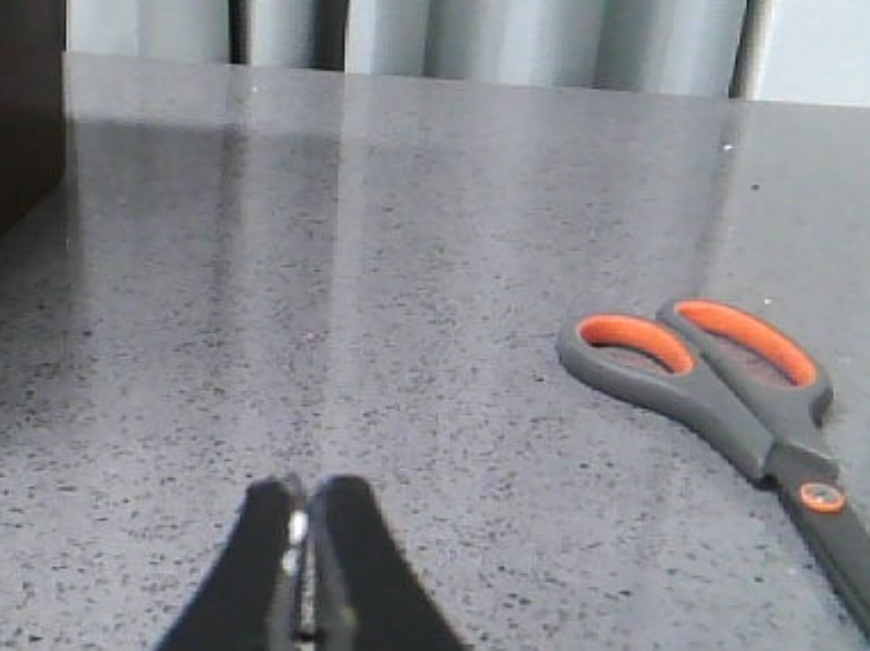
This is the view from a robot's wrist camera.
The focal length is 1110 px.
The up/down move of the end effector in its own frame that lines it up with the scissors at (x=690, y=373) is 8.5 cm down.
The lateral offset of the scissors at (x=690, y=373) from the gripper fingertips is 11.7 cm right.
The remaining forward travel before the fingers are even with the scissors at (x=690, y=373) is 21.0 cm.
